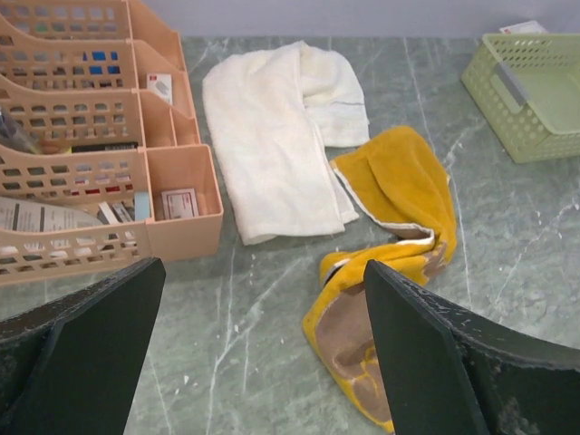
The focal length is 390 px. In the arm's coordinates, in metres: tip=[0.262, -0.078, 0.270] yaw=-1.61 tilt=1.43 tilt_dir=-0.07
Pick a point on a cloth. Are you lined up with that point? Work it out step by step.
Cloth: at (283, 95)
Spot straight below the gripper: (218, 378)
Gap right in the image ~ 0.053 m
Gap up in the image ~ 0.350 m
Image right, in the arm's axes = (cos(yaw), sin(yaw)) = (cos(-1.61), sin(-1.61)) = (-0.039, -0.999)
Image up, in the arm's axes = (-sin(yaw), cos(yaw)) = (0.999, -0.039)
Move = gap right * image right + gap up * image up = 0.053 * (-0.039, -0.999) + 0.350 * (0.999, -0.039) = (0.348, -0.067) m
Target = tip + move = (0.262, -0.078) + (0.348, -0.067) = (0.610, -0.145) m
Length of the move = sqrt(0.348**2 + (-0.067)**2) = 0.354 m
Lined up (within 0.02 m)? 0.354 >= 0.02, so no
